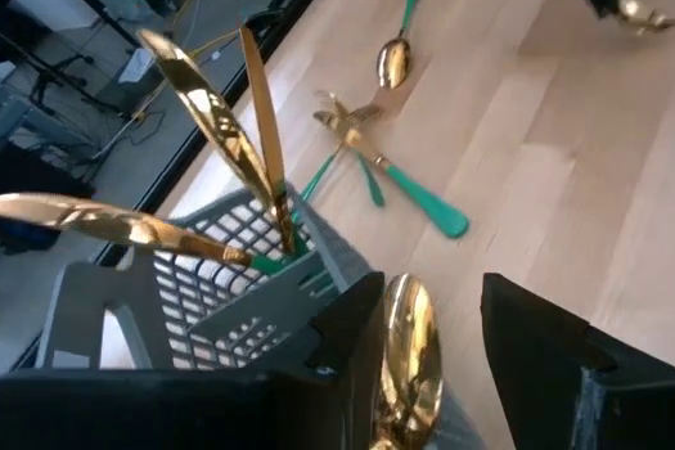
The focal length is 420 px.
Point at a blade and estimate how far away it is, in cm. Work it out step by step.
Pixel: (206, 104)
Opposite edges: (159, 35), (272, 202)
Size in the image = sqrt((272 - 159)^2 + (202 - 35)^2) = 202 px
True size ≈ 10.8 cm
Depth = focal length * true size / size in the image = 420 * 10.8 / 202 = 22.5 cm
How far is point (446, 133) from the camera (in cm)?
40.0
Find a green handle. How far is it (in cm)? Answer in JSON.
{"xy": [449, 219], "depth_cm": 34.2}
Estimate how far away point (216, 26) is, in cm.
311.9
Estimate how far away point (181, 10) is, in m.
3.58
